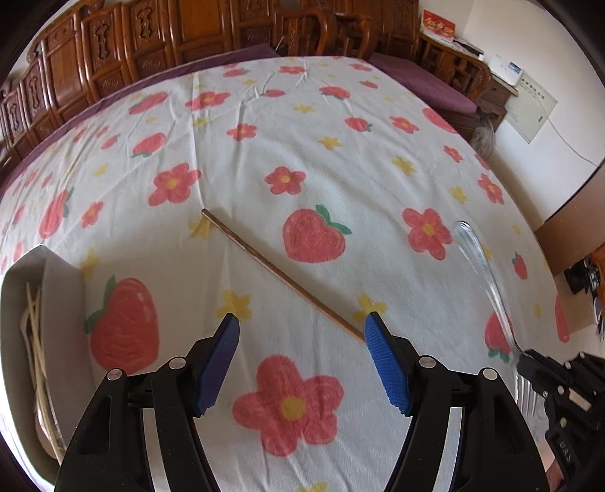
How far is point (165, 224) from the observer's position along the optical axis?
0.568 feet

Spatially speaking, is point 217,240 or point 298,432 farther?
point 217,240

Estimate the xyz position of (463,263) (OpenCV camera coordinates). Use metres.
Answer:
(0.149, 0.005, 0.179)

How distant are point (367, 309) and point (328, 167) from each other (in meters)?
0.137

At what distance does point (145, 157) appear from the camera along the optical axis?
21.0 cm

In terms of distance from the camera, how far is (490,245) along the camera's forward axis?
0.192m

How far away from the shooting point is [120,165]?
20.4 cm

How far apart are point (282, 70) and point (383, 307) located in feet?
1.414

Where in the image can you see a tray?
(57, 288)

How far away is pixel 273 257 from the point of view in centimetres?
16.7

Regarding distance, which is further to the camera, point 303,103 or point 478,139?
point 478,139

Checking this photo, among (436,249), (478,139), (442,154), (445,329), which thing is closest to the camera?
(445,329)

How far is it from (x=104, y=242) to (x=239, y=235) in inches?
5.53

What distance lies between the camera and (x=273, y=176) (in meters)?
0.201

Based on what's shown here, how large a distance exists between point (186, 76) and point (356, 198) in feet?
1.453

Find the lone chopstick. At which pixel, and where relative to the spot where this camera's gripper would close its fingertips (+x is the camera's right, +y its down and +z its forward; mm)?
(282,274), offset (-14, -23, 31)

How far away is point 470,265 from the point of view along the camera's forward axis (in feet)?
0.584

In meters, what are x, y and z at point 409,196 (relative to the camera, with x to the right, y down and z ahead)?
(0.105, -0.059, 0.205)

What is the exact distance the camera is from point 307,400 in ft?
0.417
